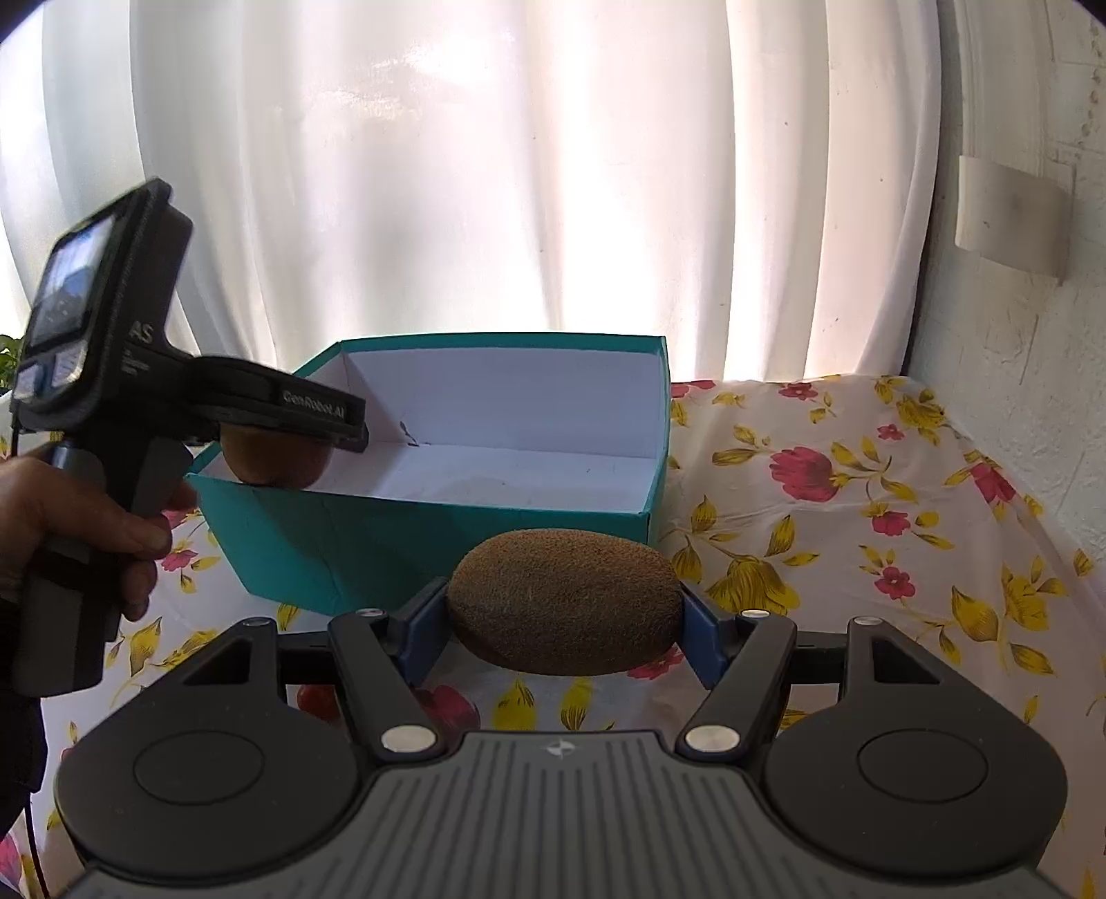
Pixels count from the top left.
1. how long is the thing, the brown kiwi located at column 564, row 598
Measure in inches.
~2.2 in
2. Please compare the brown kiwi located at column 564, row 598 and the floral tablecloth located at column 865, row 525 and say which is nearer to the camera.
the brown kiwi
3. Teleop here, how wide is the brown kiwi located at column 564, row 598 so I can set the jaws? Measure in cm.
~3.6 cm
